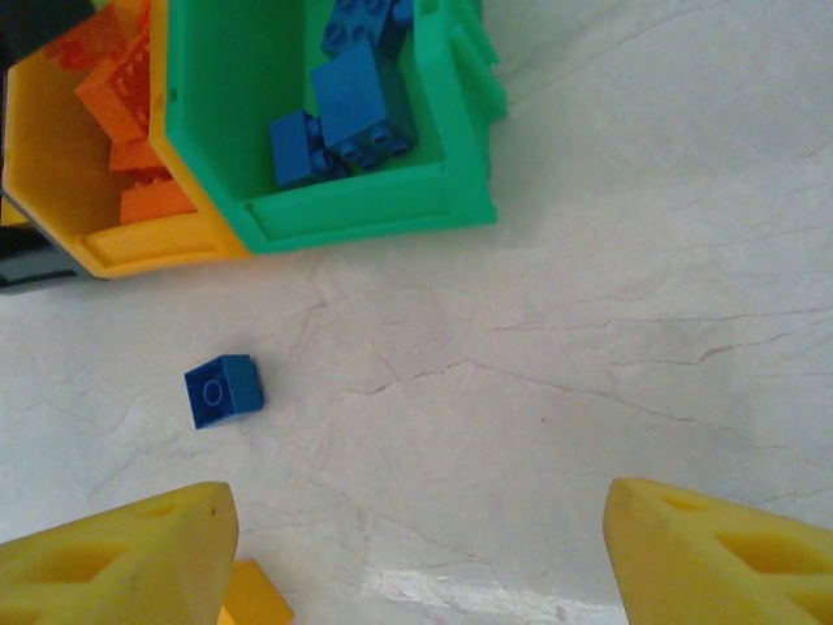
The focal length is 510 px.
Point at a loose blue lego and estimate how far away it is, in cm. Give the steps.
Pixel: (223, 388)
Endpoints: (189, 399), (257, 377)
Size in the image = √((257 − 189)² + (399 − 377)²) = 71 px
Actual size ≈ 3.8 cm
Depth = focal length × actual size / size in the image = 510 × 3.8 / 71 = 27.3 cm
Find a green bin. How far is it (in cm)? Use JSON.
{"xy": [366, 222], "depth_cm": 21.1}
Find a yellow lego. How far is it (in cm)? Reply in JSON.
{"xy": [254, 600], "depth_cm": 25.3}
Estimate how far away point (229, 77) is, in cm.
22.3
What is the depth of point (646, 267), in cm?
19.4
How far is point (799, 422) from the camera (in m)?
0.170
